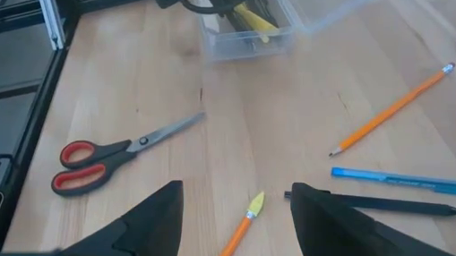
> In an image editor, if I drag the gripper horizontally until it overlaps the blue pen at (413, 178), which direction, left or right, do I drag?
right
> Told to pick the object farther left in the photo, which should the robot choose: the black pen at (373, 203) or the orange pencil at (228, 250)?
the orange pencil
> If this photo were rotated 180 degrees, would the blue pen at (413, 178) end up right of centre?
no
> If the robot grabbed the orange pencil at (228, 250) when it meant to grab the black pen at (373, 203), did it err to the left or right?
left
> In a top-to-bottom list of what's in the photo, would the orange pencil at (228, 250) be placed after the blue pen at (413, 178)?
yes
